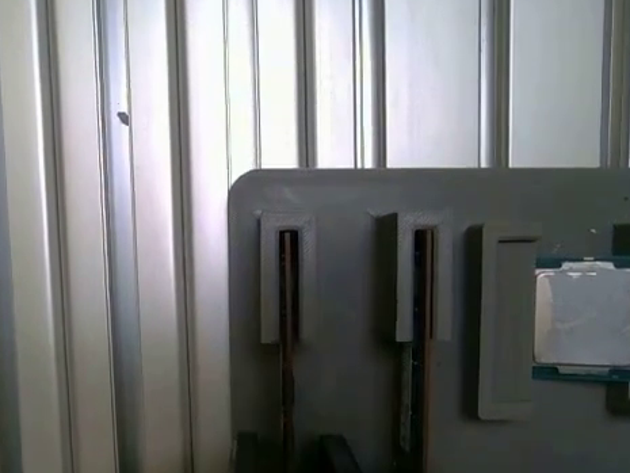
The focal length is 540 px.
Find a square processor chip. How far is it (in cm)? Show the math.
Position in the image: (596, 305)
Opposite edges: (594, 380), (597, 258)
Apparent size = √((597 - 594)² + (380 - 258)²) = 122 px
Real size ≈ 3.7 cm
Distance from the camera = focal length · real size / apparent size = 540 · 3.7 / 122 = 16.4 cm
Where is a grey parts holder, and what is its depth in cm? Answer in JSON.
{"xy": [572, 461], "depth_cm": 16.8}
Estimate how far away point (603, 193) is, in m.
0.161
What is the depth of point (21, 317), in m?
0.170
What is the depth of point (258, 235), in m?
0.152
